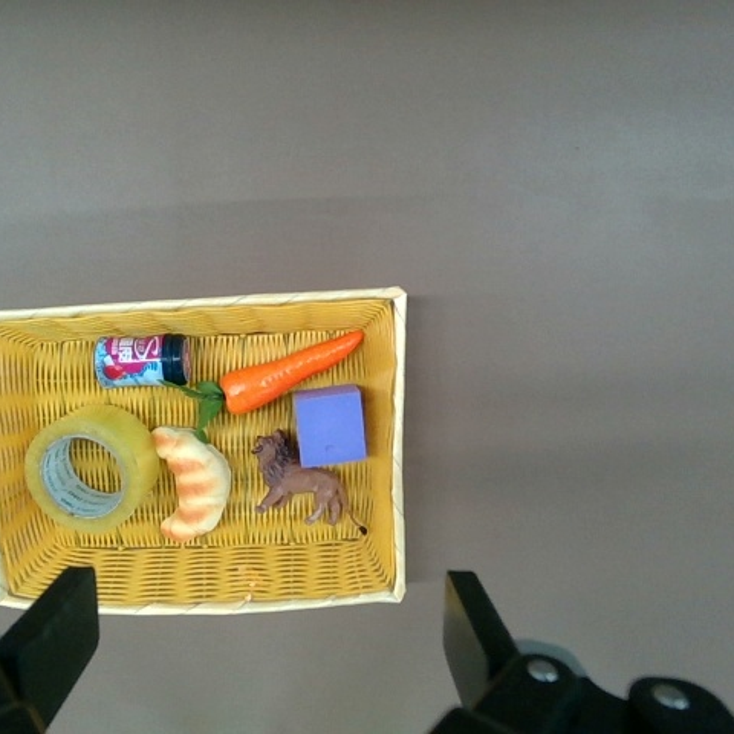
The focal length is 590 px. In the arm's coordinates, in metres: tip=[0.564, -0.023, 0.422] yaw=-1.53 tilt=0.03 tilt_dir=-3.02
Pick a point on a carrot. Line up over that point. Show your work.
Carrot: at (248, 389)
Going straight down, the gripper lands at: (298, 371)
Gap right in the picture: about -0.047 m
Gap up in the picture: about -0.014 m
Picture right, in the arm's axes = (cos(yaw), sin(yaw)) = (cos(-1.53), sin(-1.53)) = (0.041, -0.999)
Picture up, in the arm's axes = (-sin(yaw), cos(yaw)) = (0.999, 0.041)
Move = gap right * picture right + gap up * picture up = -0.047 * (0.041, -0.999) + (-0.014) * (0.999, 0.041) = (-0.016, 0.046) m
Target = tip + move = (0.564, -0.023) + (-0.016, 0.046) = (0.548, 0.023) m
Distance to move = sqrt((-0.016)^2 + 0.046^2) = 0.049 m
Lined up before moving (within 0.02 m)? 0.049 >= 0.02, so no
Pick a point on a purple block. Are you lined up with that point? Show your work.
Purple block: at (328, 412)
Going straight down, the gripper lands at: (298, 371)
Gap right in the picture: about 0.026 m
Gap up in the picture: about -0.032 m
Picture right, in the arm's axes = (cos(yaw), sin(yaw)) = (cos(-1.53), sin(-1.53)) = (0.041, -0.999)
Picture up, in the arm's axes = (-sin(yaw), cos(yaw)) = (0.999, 0.041)
Move = gap right * picture right + gap up * picture up = 0.026 * (0.041, -0.999) + (-0.032) * (0.999, 0.041) = (-0.031, -0.027) m
Target = tip + move = (0.564, -0.023) + (-0.031, -0.027) = (0.533, -0.050) m
Distance to move = sqrt((-0.031)^2 + (-0.027)^2) = 0.041 m
Lined up (within 0.02 m)? 0.041 >= 0.02, so no
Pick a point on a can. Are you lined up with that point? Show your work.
Can: at (126, 360)
Going straight down, the gripper lands at: (298, 371)
Gap right in the picture: about -0.154 m
Gap up in the picture: about 0.015 m
Picture right, in the arm's axes = (cos(yaw), sin(yaw)) = (cos(-1.53), sin(-1.53)) = (0.041, -0.999)
Picture up, in the arm's axes = (-sin(yaw), cos(yaw)) = (0.999, 0.041)
Move = gap right * picture right + gap up * picture up = -0.154 * (0.041, -0.999) + 0.015 * (0.999, 0.041) = (0.009, 0.154) m
Target = tip + move = (0.564, -0.023) + (0.009, 0.154) = (0.573, 0.131) m
Distance to move = sqrt(0.009^2 + 0.154^2) = 0.154 m
Lined up (within 0.02 m)? 0.154 >= 0.02, so no
